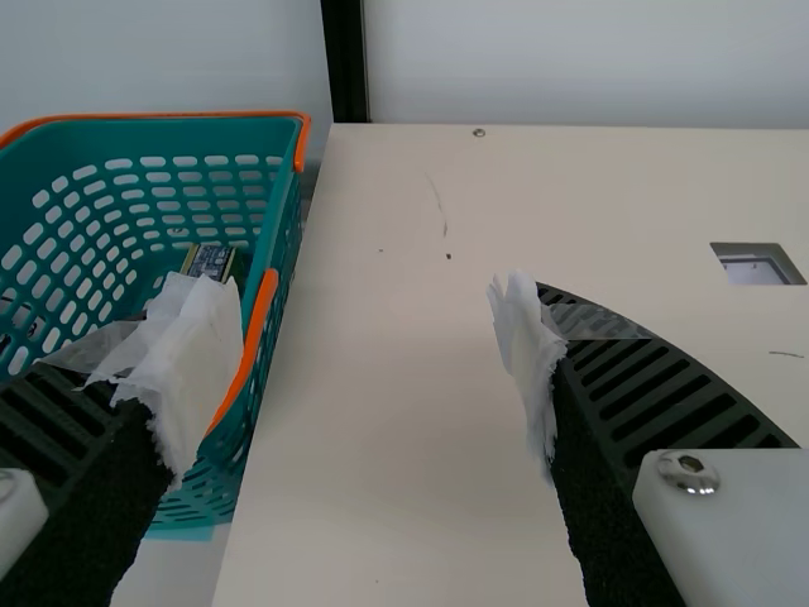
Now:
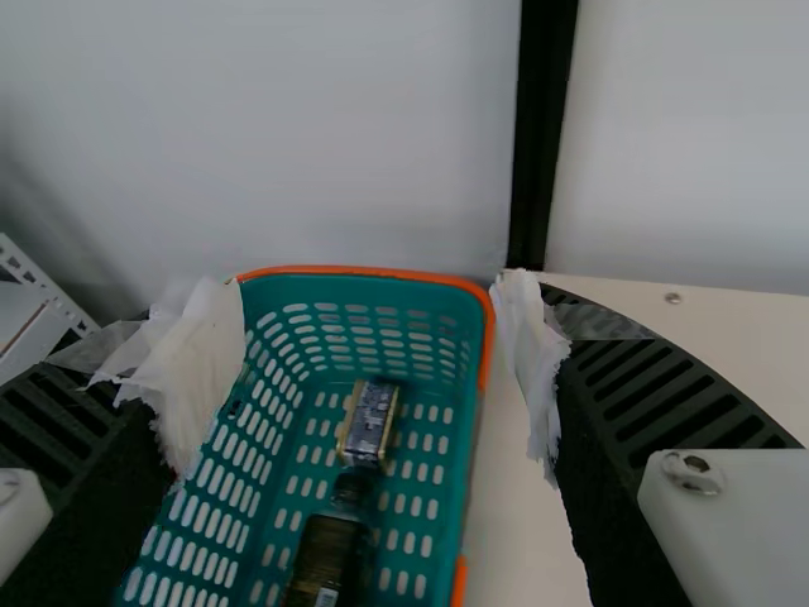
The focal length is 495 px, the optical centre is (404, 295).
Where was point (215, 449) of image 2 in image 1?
[18, 282]
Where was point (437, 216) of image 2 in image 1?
[268, 89]
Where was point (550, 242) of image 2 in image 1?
[376, 108]
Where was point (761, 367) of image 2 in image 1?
[550, 171]
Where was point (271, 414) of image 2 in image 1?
[95, 277]
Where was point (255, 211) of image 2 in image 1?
[78, 99]
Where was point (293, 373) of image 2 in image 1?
[125, 247]
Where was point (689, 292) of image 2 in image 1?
[493, 128]
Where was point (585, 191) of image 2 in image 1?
[397, 45]
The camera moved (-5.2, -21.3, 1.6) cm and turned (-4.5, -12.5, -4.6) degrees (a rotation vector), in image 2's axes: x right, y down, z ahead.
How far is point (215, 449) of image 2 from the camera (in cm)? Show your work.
Same point in image 1: (18, 282)
Lens distortion: small
With the camera's turn undone = (18, 282) rotated by (4.5, 12.5, 4.6) degrees = (170, 224)
Disparity in y = 224 - 449 = -225 px
Pixels from centre = 224 - 295 = -71 px
Depth = (focal length · move down - pixels from centre · move ahead) / disparity = (495 · (-21.3) - (-71) · 1.6) / (-225) = (-10543.5 - (-113.6)) / (-225) = -10429.9 / (-225) = 46.4 cm
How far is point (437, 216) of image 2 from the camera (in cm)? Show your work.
Same point in image 1: (268, 89)
Lens distortion: small
With the camera's turn undone = (268, 89) rotated by (4.5, 12.5, 4.6) degrees = (395, 43)
Disparity in y = 43 - 216 = -173 px
Pixels from centre = 43 - 295 = -252 px
Depth = (focal length · move down - pixels from centre · move ahead) / disparity = (495 · (-21.3) - (-252) · 1.6) / (-173) = (-10543.5 - (-403.2)) / (-173) = -10140.3 / (-173) = 58.6 cm
